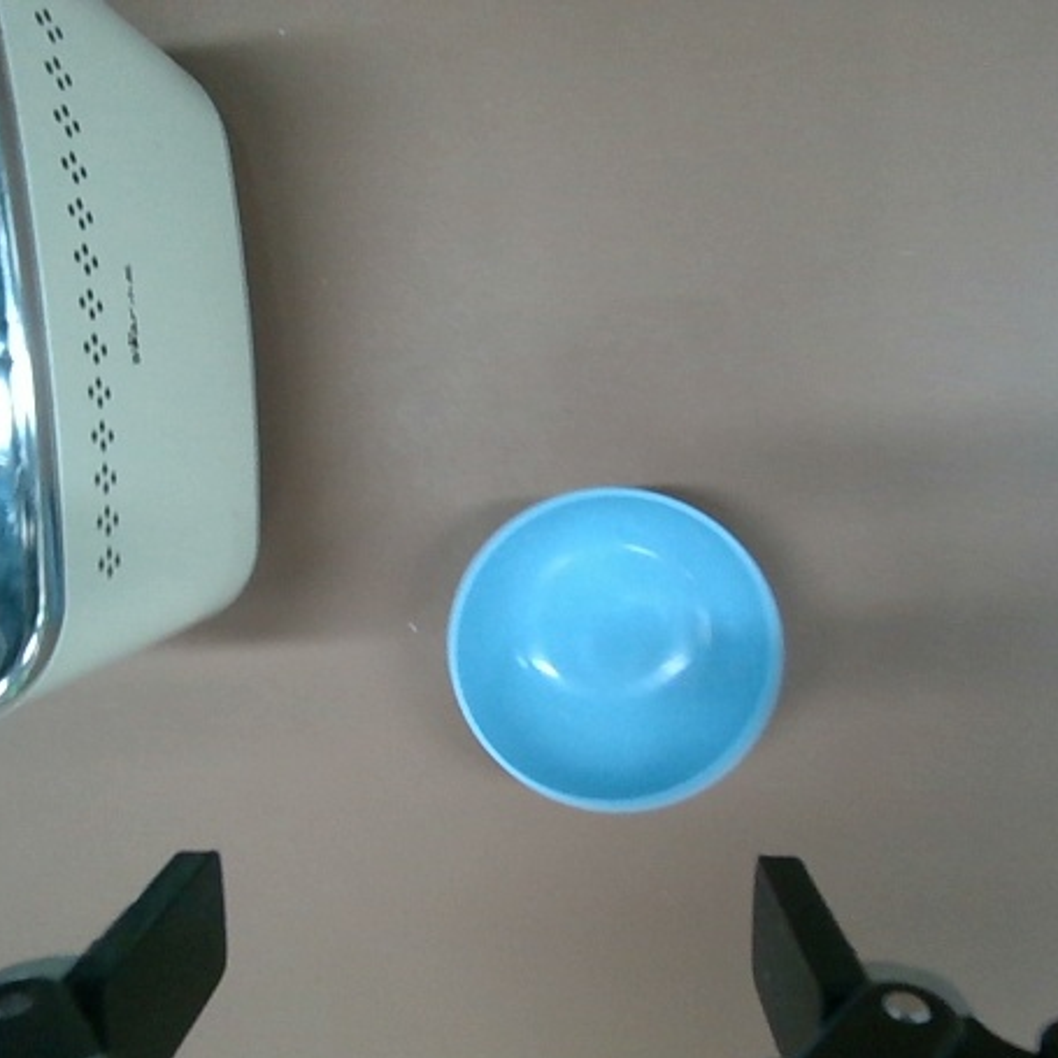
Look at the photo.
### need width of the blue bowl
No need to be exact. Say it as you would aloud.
Five inches

